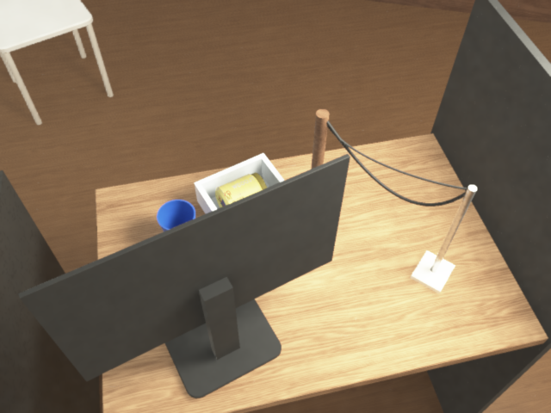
### Can you tell me which is farther away, the spot at pixel 117,373 or the spot at pixel 294,201?
spot at pixel 117,373

### From the viewpoint of this shot, is the monitor at 197,285 under 0.5 meters away? (yes/no)
No.

### How far apart, point to point, are the monitor at 197,285 and the spot at pixel 271,349 in meters? Just the number.
0.312

